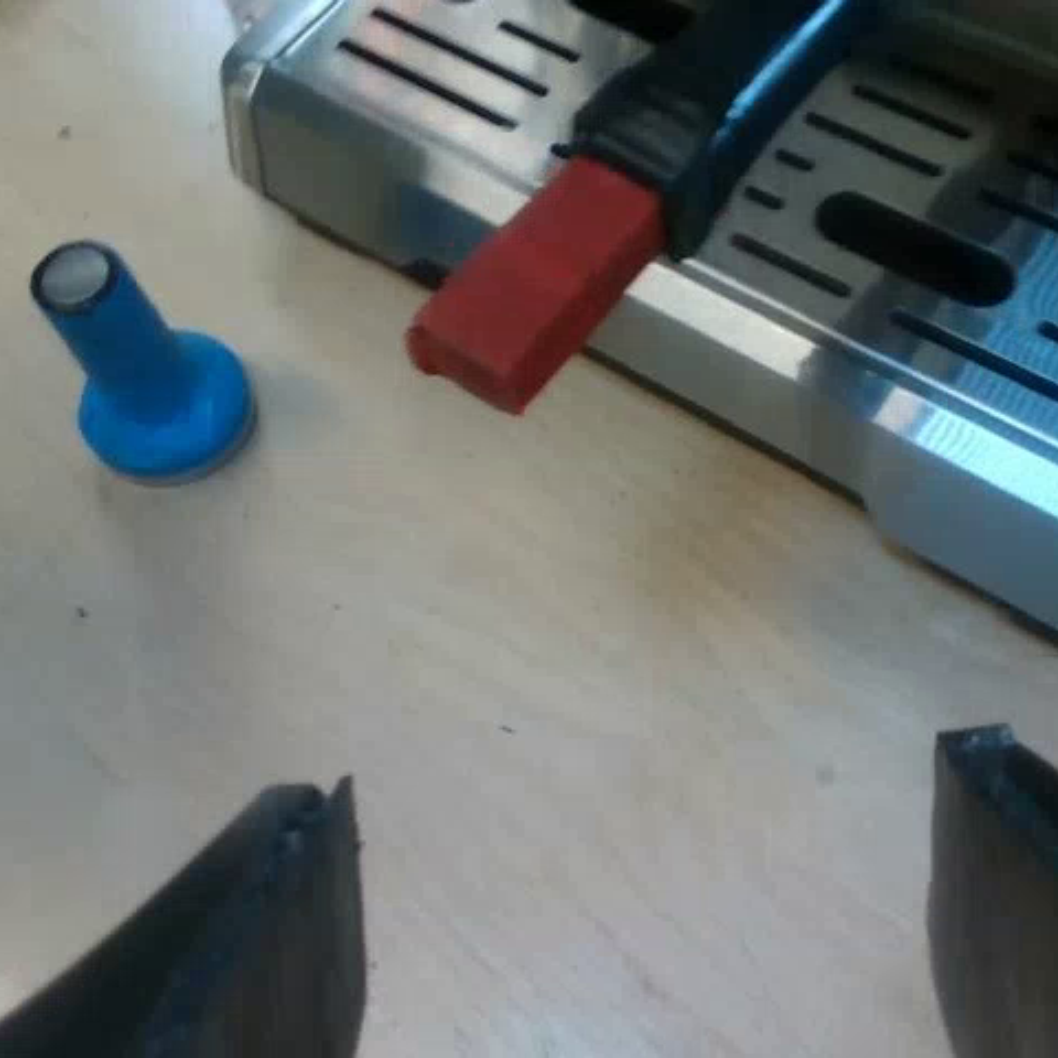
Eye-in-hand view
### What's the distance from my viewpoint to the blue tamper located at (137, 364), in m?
0.375 meters or so.

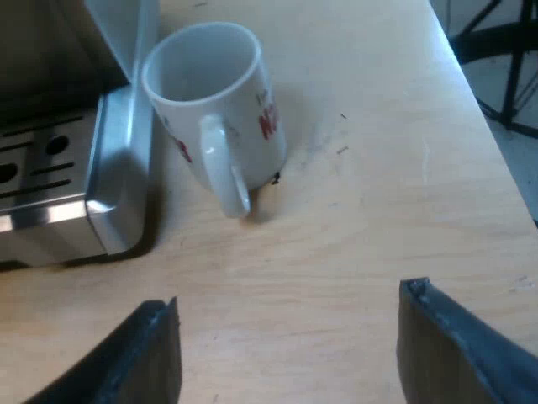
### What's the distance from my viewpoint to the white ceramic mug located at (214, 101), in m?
0.318 meters or so.

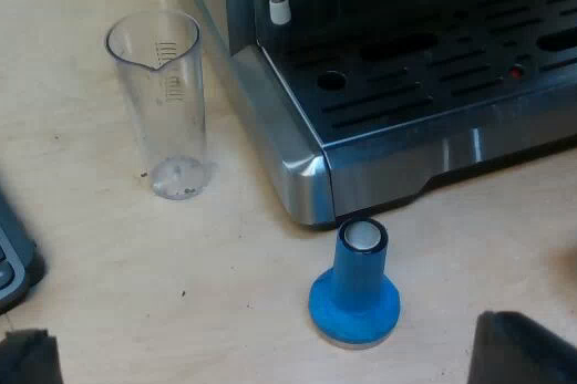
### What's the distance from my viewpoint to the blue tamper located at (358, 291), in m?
0.346 meters or so.

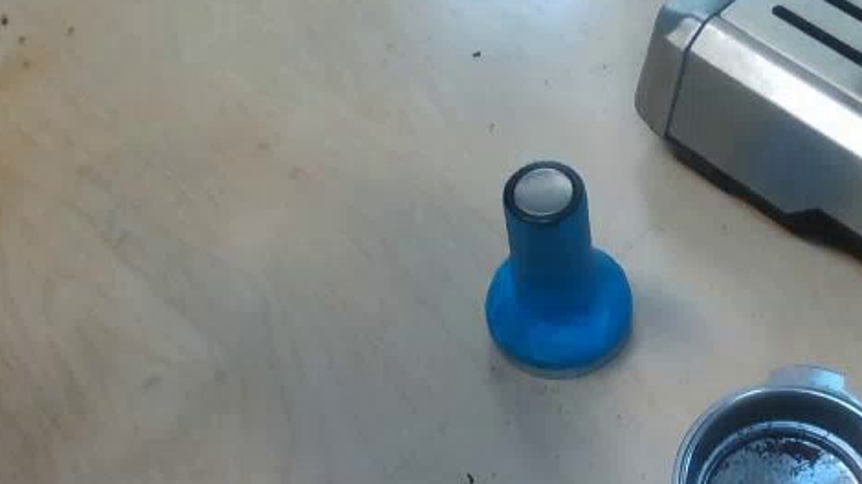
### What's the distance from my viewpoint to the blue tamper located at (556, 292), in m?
0.359 meters or so.

